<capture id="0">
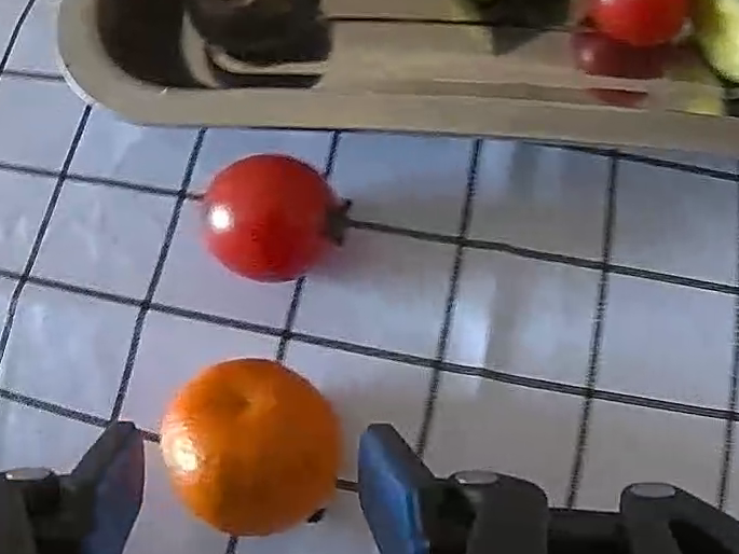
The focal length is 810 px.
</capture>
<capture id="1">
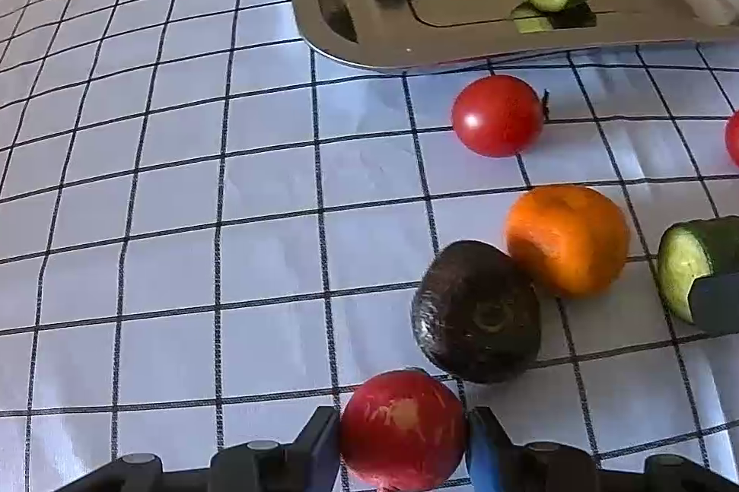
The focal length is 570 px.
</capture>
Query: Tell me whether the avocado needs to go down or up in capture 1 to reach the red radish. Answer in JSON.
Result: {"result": "down"}
